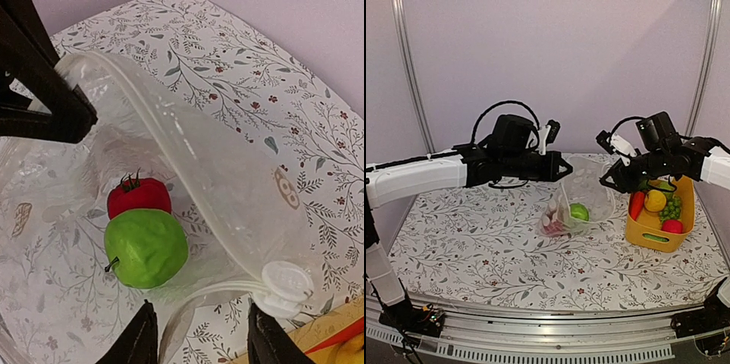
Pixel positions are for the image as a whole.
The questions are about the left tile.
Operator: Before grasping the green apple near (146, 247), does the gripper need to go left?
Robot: yes
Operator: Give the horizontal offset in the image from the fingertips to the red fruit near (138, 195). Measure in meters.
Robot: Estimate: 0.064 meters to the left.
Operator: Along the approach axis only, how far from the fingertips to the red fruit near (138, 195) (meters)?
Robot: Roughly 0.179 meters ahead of the tips.
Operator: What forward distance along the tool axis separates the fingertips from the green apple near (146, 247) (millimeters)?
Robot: 111 millimeters or so.
